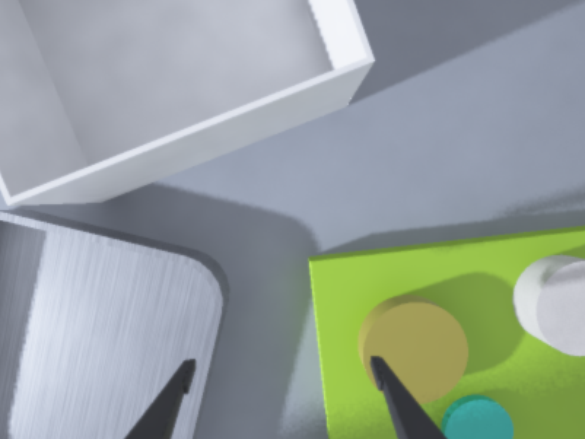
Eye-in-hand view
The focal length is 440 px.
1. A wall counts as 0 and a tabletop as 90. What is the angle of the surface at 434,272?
90°
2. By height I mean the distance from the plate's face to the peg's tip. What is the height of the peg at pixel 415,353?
18 mm
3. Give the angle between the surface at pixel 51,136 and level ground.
90°
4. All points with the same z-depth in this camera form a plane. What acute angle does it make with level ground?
3°
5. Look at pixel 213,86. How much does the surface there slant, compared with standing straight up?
90°
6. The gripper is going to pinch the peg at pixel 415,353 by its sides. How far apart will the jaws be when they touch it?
54 mm
